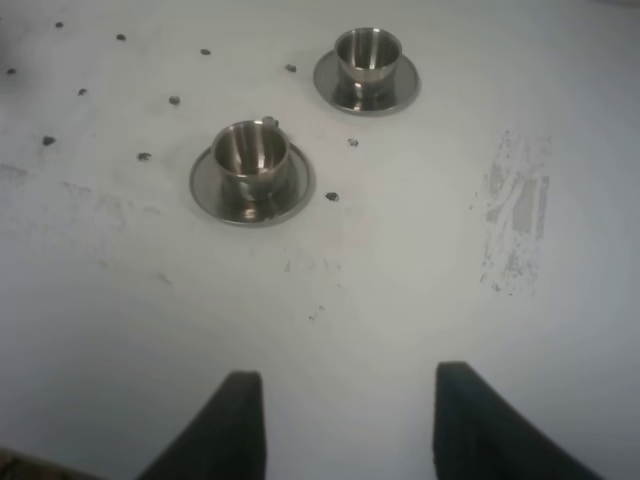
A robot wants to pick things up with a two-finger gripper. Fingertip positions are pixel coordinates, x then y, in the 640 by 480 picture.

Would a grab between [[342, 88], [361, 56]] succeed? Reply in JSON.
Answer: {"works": false, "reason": "too_narrow"}

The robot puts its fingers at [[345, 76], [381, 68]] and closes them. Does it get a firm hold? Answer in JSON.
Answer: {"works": false, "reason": "too_narrow"}

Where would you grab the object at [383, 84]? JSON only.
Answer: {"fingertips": [[321, 72], [410, 77]]}

